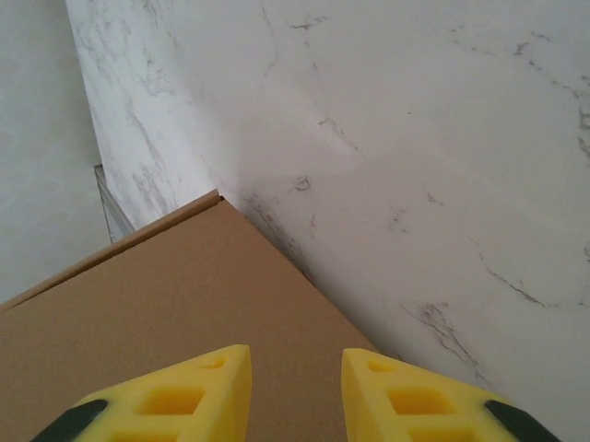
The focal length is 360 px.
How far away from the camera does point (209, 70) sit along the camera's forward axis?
22.1 cm

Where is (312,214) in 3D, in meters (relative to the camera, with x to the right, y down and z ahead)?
(0.009, -0.005, 0.186)

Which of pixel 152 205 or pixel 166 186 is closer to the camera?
pixel 166 186

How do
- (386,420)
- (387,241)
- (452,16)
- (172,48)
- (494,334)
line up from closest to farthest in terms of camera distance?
(386,420) < (452,16) < (494,334) < (387,241) < (172,48)

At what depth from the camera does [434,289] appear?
0.459 feet

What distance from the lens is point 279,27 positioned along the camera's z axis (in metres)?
0.161

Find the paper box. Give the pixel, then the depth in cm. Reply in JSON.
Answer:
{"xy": [166, 304], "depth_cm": 16.9}

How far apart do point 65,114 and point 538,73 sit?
25.30 inches

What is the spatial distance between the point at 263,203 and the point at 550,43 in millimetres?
160

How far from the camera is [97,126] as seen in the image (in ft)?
1.734

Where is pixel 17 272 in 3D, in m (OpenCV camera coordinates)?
(-0.511, 0.089, 0.664)

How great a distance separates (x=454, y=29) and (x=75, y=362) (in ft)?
0.602

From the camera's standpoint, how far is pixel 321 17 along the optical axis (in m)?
0.141

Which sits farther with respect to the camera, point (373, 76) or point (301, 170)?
point (301, 170)

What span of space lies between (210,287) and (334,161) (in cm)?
8.3

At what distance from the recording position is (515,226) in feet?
0.355

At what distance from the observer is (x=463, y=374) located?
14.2 centimetres

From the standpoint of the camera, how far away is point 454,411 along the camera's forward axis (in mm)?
62
